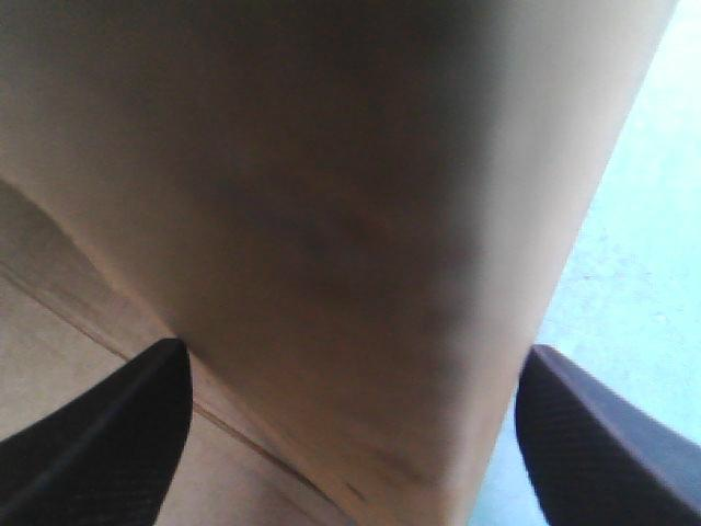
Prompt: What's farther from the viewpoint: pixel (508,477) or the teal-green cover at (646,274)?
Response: The teal-green cover at (646,274).

